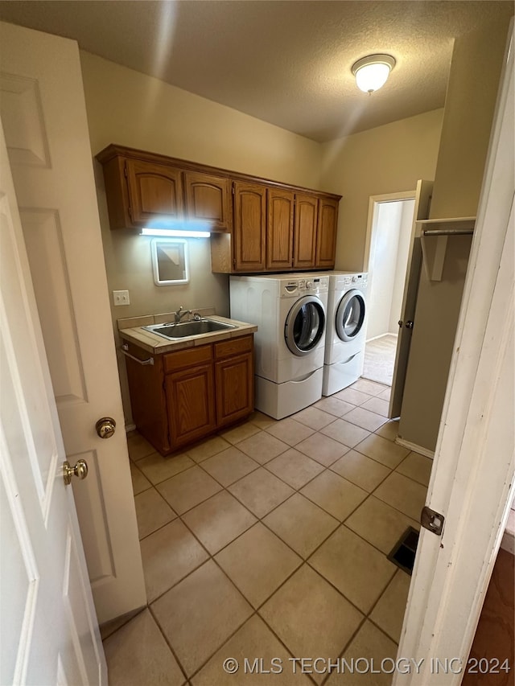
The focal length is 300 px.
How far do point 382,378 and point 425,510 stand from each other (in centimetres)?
331

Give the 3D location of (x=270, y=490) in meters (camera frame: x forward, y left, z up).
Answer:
(1.98, -0.09, -0.96)

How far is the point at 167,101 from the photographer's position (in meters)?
2.35

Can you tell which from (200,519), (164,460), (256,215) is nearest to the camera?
(200,519)

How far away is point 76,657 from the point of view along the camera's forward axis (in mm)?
680

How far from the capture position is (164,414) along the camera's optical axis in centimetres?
217

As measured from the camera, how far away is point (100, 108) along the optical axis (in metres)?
2.07

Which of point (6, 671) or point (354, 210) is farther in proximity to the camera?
point (354, 210)

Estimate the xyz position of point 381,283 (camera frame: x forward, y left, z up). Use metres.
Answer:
(5.21, -2.11, 1.02)

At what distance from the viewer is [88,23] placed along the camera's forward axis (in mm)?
1691

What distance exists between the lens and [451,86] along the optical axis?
1879 millimetres

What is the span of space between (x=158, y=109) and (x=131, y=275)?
126 centimetres

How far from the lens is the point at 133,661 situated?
45.2 inches

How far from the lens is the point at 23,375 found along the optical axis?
57cm

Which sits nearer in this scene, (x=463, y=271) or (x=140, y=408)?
(x=463, y=271)

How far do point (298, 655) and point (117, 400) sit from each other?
3.94ft

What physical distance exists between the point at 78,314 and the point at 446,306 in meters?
2.18

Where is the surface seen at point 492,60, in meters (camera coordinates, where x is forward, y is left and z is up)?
(1.73, -1.33, 1.60)

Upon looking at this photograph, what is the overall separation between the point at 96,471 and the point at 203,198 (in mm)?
2008

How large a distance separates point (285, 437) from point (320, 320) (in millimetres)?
1115

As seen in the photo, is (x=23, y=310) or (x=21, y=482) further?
(x=23, y=310)

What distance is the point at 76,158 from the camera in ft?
2.76

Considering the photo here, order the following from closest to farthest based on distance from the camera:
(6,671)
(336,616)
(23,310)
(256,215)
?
(6,671), (23,310), (336,616), (256,215)
